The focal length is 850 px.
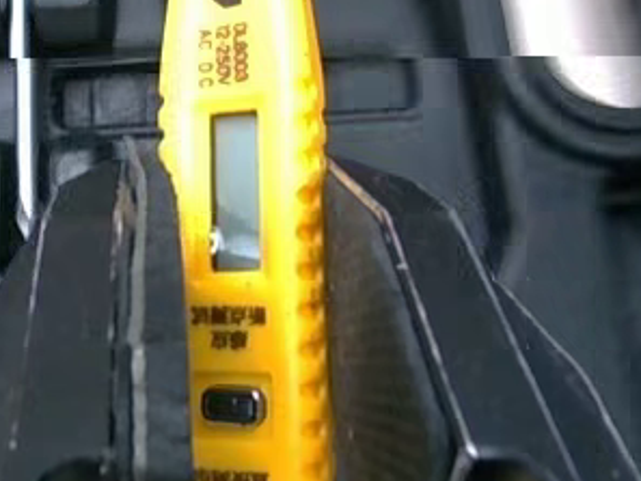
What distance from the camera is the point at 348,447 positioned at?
7.9cm

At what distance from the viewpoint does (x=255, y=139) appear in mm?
88

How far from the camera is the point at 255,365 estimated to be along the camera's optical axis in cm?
8.7

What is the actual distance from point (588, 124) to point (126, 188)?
0.112 m

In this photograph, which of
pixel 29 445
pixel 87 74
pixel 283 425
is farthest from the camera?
pixel 87 74

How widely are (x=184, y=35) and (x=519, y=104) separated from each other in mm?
90

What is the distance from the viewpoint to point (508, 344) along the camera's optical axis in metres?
0.067

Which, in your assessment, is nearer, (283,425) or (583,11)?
(283,425)

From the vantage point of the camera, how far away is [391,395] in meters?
0.069

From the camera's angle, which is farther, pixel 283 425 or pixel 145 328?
pixel 283 425

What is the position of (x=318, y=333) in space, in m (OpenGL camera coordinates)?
(-0.001, -0.009, -0.087)

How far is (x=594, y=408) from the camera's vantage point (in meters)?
0.065

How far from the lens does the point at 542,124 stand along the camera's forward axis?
0.165 meters

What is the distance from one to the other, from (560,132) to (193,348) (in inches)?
3.96

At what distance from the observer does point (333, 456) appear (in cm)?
8.8

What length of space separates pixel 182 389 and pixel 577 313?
0.381ft

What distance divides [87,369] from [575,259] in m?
0.124

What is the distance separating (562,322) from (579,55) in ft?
0.181

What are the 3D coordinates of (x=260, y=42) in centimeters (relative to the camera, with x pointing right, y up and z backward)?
(-0.7, 2.1, -9.0)

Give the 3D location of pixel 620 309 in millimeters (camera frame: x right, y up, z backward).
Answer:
(53, -12, -165)

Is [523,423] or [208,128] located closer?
[523,423]

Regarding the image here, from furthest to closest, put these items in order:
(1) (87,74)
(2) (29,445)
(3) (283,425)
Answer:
(1) (87,74)
(3) (283,425)
(2) (29,445)

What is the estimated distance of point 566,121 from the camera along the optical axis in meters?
0.165
